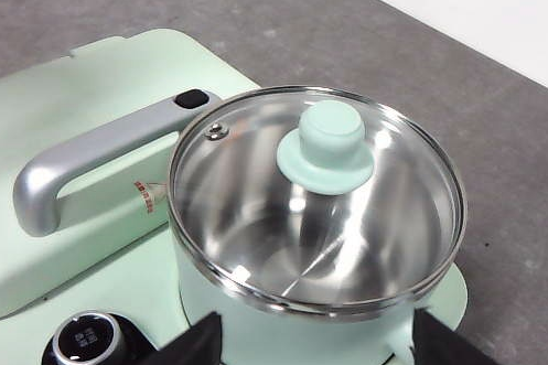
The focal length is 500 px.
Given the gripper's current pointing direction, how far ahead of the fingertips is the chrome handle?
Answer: 16.4 centimetres.
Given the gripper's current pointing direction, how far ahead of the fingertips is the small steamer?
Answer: 8.5 centimetres.
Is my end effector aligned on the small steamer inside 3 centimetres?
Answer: No
